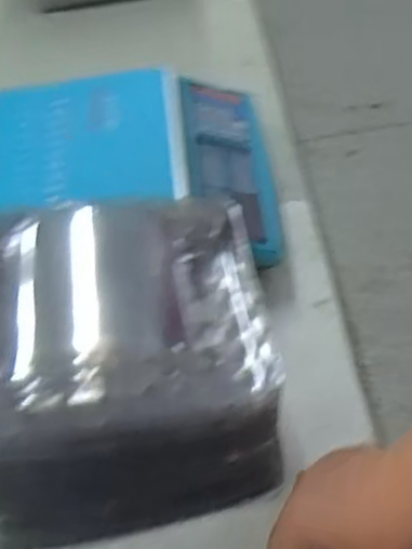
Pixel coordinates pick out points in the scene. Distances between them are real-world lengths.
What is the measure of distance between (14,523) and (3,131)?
0.447 meters

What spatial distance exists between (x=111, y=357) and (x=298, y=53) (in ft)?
5.540

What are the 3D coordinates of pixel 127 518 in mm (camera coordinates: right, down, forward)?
(-60, 188, 612)

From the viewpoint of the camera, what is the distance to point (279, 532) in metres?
0.531

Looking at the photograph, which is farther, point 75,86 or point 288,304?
point 75,86

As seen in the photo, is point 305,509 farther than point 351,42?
No

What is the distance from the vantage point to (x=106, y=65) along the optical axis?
4.206 ft

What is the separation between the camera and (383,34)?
212.3 cm

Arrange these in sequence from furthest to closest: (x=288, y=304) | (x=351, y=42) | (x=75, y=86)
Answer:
1. (x=351, y=42)
2. (x=75, y=86)
3. (x=288, y=304)

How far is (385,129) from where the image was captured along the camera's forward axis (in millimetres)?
1968

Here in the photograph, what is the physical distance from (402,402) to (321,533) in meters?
1.019

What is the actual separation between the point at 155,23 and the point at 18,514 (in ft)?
2.795

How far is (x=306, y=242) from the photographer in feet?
2.771

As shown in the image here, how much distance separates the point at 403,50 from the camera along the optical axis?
2106mm

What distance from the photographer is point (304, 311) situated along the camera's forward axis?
31.12 inches

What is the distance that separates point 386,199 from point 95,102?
110.8cm

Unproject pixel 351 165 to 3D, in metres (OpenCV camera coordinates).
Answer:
(0.364, -0.271, 1.874)

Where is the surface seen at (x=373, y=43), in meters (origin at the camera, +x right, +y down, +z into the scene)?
(0.479, -0.660, 2.122)

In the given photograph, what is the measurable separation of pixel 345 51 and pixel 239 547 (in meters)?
1.725

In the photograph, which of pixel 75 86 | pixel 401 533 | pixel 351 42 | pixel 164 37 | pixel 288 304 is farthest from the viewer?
pixel 351 42

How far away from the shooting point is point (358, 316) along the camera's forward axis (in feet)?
5.312

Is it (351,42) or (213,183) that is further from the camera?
(351,42)

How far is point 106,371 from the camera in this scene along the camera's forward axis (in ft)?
1.824
